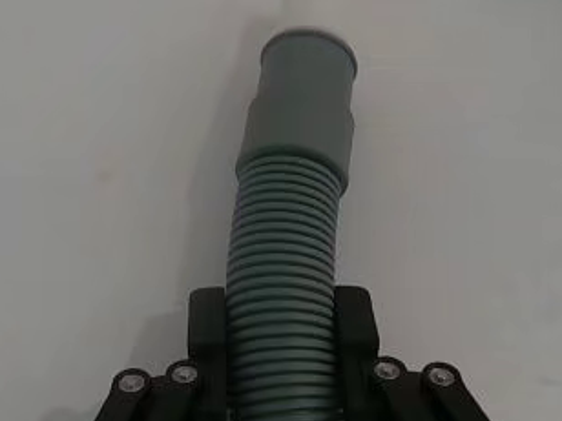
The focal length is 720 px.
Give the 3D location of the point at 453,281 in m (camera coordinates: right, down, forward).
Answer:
(0.041, 0.017, 0.173)

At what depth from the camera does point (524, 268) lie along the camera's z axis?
6.98 inches

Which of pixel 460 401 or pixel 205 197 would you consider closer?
pixel 460 401

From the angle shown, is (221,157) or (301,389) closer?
(301,389)

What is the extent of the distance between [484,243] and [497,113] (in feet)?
0.136

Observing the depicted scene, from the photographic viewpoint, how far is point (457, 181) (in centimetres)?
18.7

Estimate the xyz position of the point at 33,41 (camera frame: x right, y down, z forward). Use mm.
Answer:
(-70, -48, 203)

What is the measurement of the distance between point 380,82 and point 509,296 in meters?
0.068

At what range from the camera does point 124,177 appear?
188 millimetres

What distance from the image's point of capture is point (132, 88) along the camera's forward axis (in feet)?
0.656

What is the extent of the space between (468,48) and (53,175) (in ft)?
0.400

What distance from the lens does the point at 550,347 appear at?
0.168 m

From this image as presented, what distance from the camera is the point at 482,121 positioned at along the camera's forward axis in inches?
7.79

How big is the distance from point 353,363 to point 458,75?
10.1 cm

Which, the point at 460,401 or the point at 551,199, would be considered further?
the point at 551,199

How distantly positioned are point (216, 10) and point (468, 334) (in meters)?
0.119

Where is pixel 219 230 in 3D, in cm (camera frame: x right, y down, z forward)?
(-1.6, 0.5, 18.7)

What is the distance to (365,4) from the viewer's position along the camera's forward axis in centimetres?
21.5

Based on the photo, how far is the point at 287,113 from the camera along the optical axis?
16.0cm

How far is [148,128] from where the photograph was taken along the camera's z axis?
19.5 centimetres
